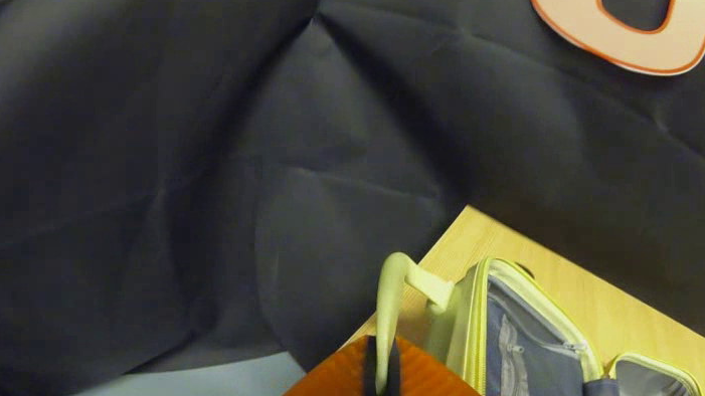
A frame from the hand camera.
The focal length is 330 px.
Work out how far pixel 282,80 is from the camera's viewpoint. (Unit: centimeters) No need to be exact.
49
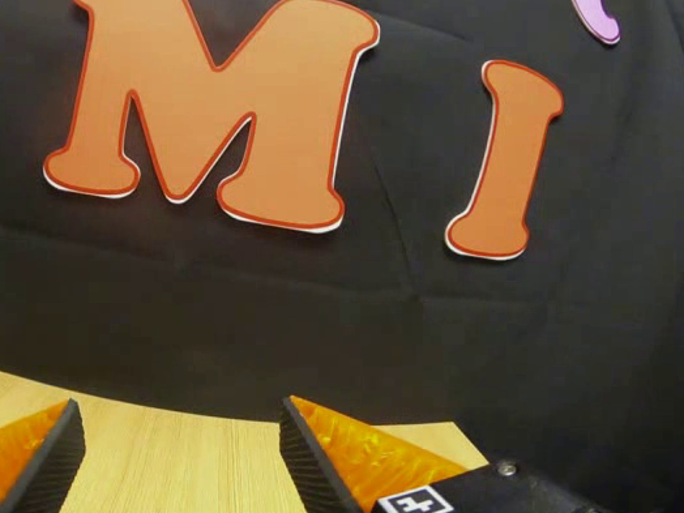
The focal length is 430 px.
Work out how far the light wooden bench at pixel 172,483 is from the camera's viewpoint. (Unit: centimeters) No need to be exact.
43
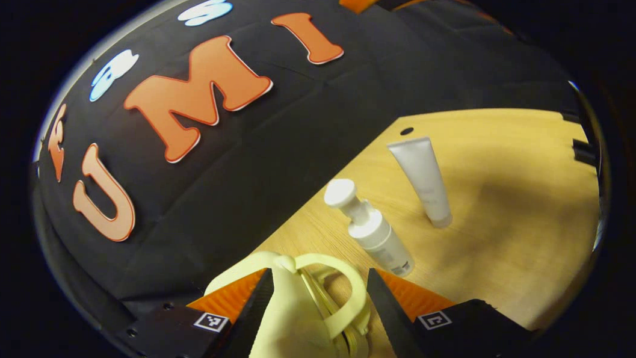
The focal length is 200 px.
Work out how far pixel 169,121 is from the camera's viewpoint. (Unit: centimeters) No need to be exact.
39
